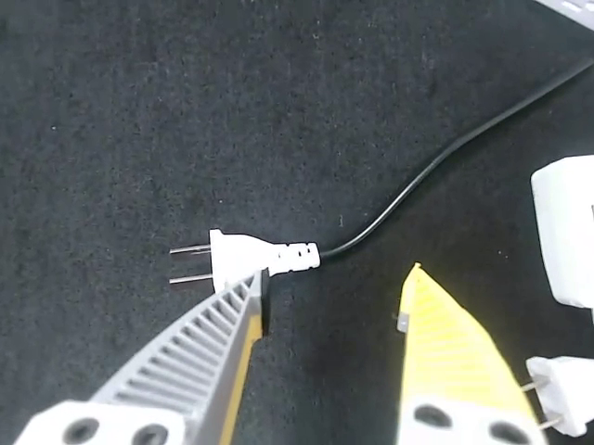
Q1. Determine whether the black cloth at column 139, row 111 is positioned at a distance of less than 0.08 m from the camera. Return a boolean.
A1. false

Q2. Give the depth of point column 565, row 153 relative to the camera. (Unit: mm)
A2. 159 mm

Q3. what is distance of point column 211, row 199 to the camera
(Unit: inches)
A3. 6.4 in

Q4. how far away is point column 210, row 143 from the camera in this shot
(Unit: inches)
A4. 6.6 in

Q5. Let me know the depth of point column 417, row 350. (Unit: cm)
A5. 9.5 cm

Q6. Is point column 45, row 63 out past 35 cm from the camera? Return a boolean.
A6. false

